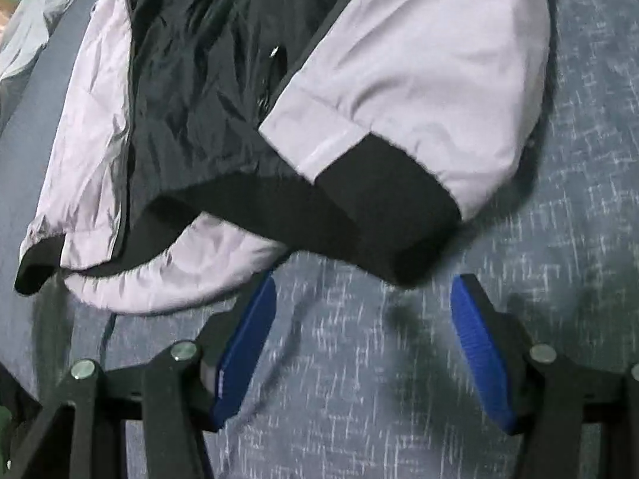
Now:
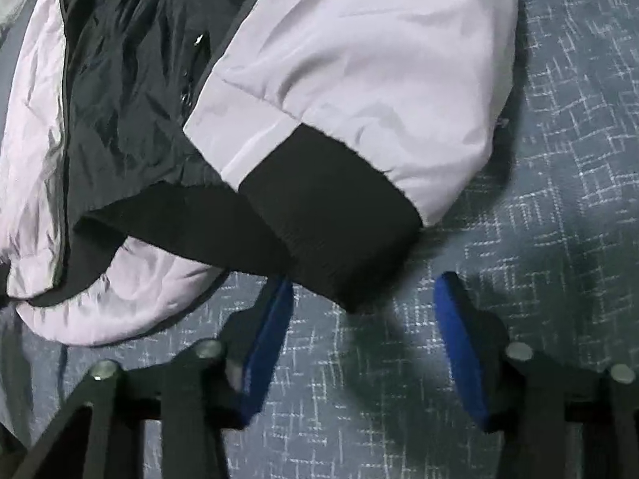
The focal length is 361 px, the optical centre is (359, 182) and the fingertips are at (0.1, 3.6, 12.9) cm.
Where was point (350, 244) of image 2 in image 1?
[405, 230]
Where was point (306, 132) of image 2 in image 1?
[373, 140]
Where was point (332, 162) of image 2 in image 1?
[394, 165]
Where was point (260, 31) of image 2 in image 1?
[334, 52]
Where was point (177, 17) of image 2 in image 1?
[252, 30]
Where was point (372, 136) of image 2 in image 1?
[427, 147]
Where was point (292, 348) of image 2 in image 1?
[342, 318]
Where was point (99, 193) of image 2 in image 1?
[166, 178]
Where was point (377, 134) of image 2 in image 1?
[431, 146]
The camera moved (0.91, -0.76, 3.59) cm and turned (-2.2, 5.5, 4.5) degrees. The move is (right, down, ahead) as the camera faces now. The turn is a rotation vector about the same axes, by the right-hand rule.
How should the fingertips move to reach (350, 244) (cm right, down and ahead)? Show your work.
Same point in image 1: (405, 230)
Lens distortion: small
Without the rotation = (405, 230) rotated by (2.2, -5.5, -4.5) degrees = (373, 213)
Parallax in y = 213 − 244 = -31 px
Pixels from centre = 213 − 182 = 31 px
Depth = (focal length × move down − pixels from centre × move ahead) ÷ parallax = (361 × (-0.76) − 31 × 3.59) ÷ (-31) = (-274.36 − 111.29) ÷ (-31) = -385.65 ÷ (-31) = 12.4 cm
Right of the camera = (x − centre x) × depth ÷ focal length = (350 − 359) × 12.4 ÷ 361 = -0.3 cm
Down from the camera = (y − centre y) × depth ÷ focal length = (244 − 182) × 12.4 ÷ 361 = 2.1 cm
From the fingertips = (right, down, depth) − fingertips = (-0.3, 2.1, 12.4) − (0.1, 3.6, 12.9) = (-0.4, -1.5, -0.5) cm
Between the fingers? maybe
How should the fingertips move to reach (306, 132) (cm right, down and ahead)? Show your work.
Same point in image 1: (373, 140)
Lens distortion: small
Without the rotation = (373, 140) rotated by (2.2, -5.5, -4.5) degrees = (334, 126)
Parallax in x = 334 − 306 = 28 px
Pixels from centre = 334 − 359 = -25 px
Depth = (focal length × move right − pixels from centre × move ahead) ÷ parallax = (361 × 0.91 − (-25) × 3.59) ÷ 28 = (328.51 − (-89.75)) ÷ 28 = 418.26 ÷ 28 = 14.9 cm
Right of the camera = (x − centre x) × depth ÷ focal length = (306 − 359) × 14.9 ÷ 361 = -2.2 cm
Down from the camera = (y − centre y) × depth ÷ focal length = (132 − 182) × 14.9 ÷ 361 = -2.1 cm
From the fingertips = (right, down, depth) − fingertips = (-2.2, -2.1, 14.9) − (0.1, 3.6, 12.9) = (-2.3, -5.7, 2.0) cm
Between the fingers? no
